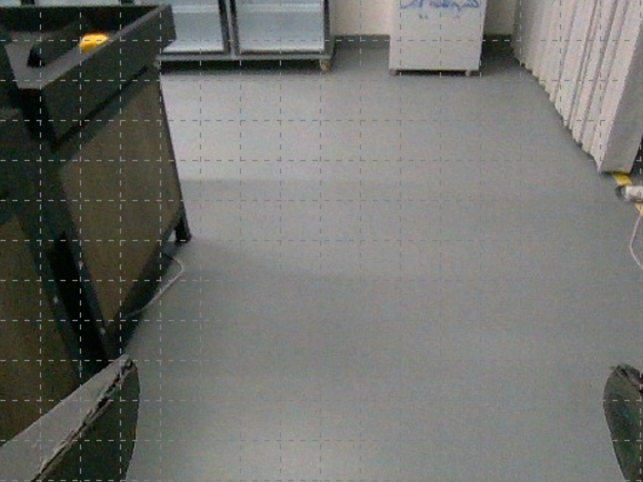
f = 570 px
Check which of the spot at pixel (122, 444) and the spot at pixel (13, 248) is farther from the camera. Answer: the spot at pixel (13, 248)
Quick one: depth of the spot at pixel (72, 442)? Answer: 7.6 cm
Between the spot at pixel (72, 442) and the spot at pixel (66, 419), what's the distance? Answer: 0.5 cm
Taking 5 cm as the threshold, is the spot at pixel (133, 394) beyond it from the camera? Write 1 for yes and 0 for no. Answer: 1
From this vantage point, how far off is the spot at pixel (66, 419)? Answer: 8.0 cm
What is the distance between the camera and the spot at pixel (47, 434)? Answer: 7.7 cm
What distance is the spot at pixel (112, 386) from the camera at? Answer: 8.7 cm
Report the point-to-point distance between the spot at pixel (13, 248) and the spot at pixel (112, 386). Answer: 102.7 cm
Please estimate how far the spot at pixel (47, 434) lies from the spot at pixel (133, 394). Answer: 2.0 cm
